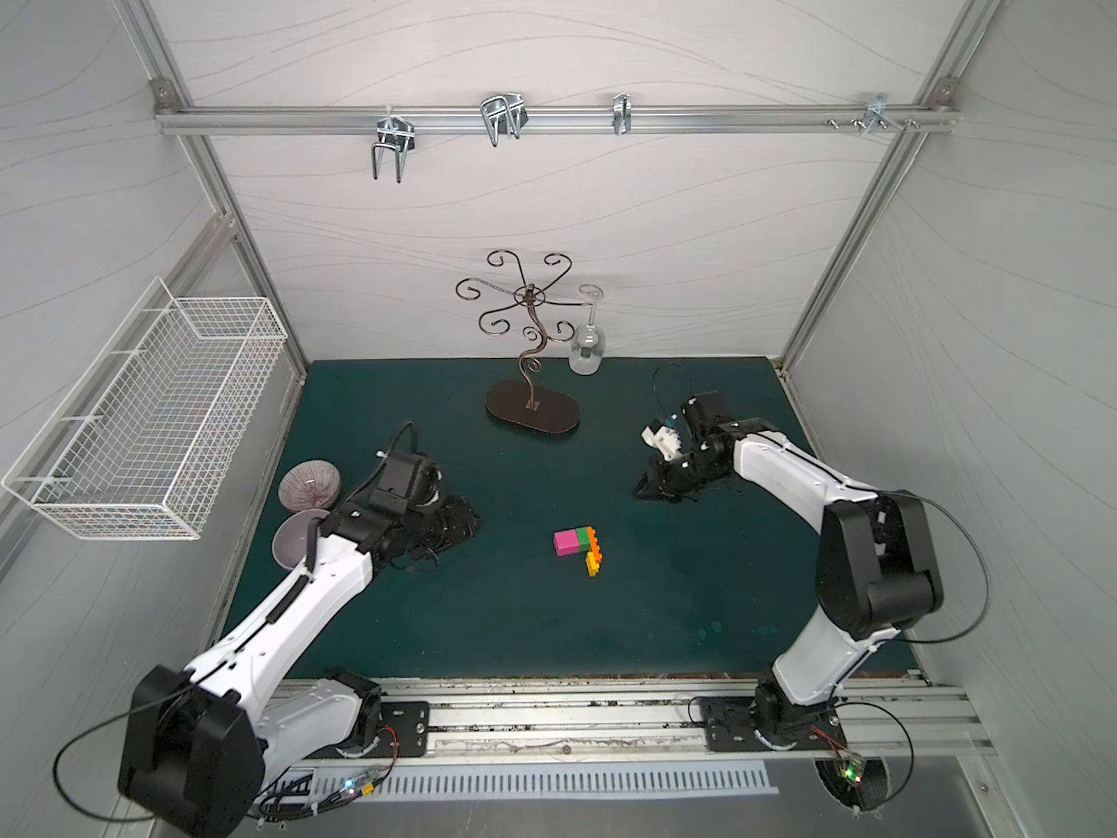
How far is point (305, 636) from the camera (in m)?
0.481
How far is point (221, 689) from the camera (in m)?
0.410
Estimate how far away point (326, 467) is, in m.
1.000
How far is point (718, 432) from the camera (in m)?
0.703
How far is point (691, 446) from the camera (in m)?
0.804
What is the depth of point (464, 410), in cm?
114.2
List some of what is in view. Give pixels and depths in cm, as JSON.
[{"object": "bronze scroll glass stand", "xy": [521, 403], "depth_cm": 112.9}]
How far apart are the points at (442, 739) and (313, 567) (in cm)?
40.7
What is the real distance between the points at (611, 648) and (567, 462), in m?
0.315
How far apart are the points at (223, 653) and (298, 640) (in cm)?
6.1
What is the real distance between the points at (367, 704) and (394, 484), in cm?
29.0
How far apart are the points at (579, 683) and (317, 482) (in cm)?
60.5
